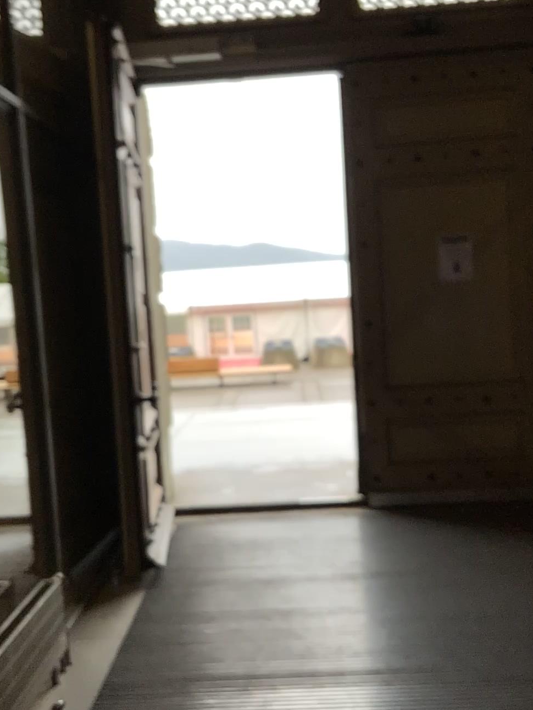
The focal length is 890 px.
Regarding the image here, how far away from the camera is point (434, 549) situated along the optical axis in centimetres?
484

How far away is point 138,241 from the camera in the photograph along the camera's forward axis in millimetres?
4546

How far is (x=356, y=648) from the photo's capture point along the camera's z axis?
3573 mm

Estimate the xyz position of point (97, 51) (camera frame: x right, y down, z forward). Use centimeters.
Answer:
(-83, -149, 438)

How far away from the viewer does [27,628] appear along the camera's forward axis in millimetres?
3042

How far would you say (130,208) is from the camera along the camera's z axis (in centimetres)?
448

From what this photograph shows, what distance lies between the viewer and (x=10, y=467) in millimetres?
4582

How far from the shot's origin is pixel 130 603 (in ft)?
13.9

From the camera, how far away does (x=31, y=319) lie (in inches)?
171

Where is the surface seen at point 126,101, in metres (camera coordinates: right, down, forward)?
(-0.70, -1.27, 4.46)

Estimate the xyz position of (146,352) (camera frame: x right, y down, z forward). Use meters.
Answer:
(-0.63, -0.01, 4.70)

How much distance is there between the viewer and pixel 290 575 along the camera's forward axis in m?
4.50
